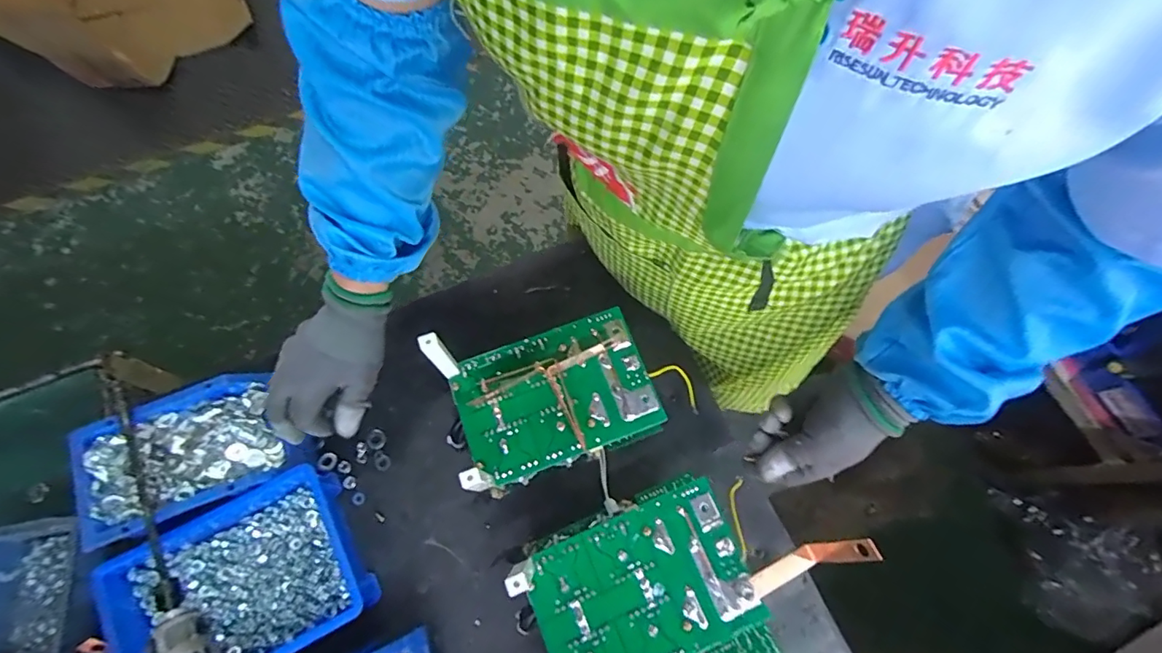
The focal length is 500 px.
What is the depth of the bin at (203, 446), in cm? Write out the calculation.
Opposite edges: (80, 539), (316, 449)
Physical size: about 24.7 cm
Apparent size = sqrt((316 - 80)^2 + (539 - 449)^2) = 253 px
Distance = focal length * physical size / apparent size = 500 * 24.7 / 253 = 48.8 cm
